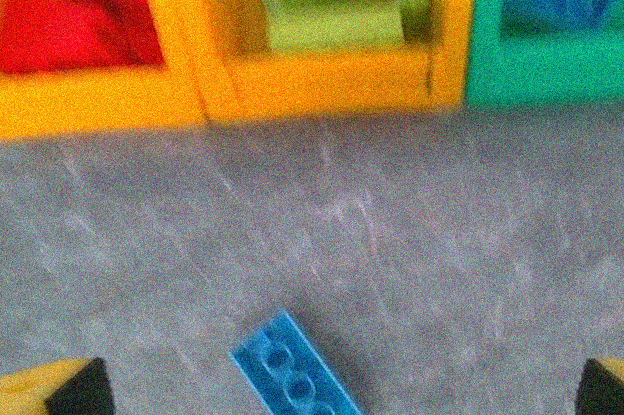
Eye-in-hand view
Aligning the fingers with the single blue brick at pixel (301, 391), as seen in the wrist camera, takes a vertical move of 10.5 cm down.
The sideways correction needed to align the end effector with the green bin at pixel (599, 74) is 11.6 cm to the right.
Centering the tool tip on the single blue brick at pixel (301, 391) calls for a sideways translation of 1.8 cm to the left.
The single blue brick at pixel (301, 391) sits 22.4 cm from the camera.
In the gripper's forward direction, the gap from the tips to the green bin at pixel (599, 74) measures 16.2 cm.
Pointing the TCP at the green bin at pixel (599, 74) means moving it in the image up.
